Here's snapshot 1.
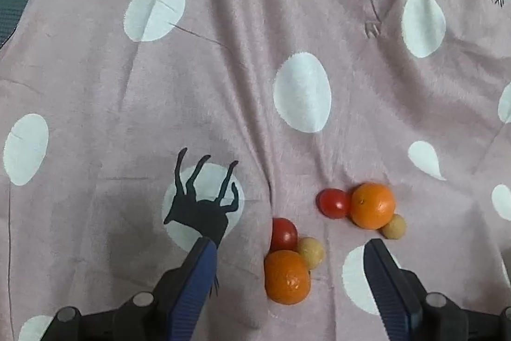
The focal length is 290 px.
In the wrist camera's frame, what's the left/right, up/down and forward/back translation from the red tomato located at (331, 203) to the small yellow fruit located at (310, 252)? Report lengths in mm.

left by 22 mm, down by 35 mm, back by 44 mm

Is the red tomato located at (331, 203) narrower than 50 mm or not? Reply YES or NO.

YES

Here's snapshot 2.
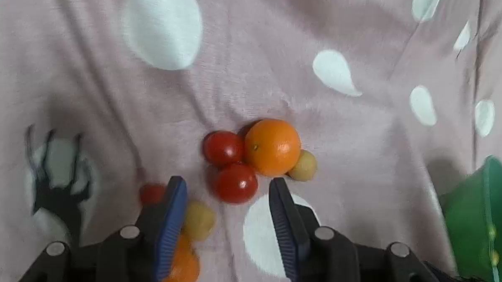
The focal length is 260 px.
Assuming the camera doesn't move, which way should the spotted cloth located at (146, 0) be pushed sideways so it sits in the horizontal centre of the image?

right

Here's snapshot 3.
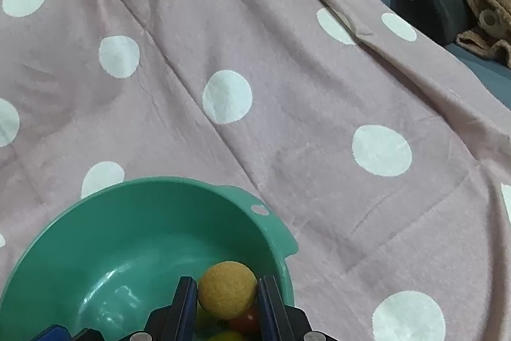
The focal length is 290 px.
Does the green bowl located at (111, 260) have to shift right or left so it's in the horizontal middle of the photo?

right

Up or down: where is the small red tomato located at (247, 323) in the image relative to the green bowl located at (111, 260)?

down

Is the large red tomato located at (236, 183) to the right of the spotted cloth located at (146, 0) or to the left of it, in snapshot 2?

right

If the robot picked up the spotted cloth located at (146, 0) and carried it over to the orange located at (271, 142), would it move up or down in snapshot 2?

down

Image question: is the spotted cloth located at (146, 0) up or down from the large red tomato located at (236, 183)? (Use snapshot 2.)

up

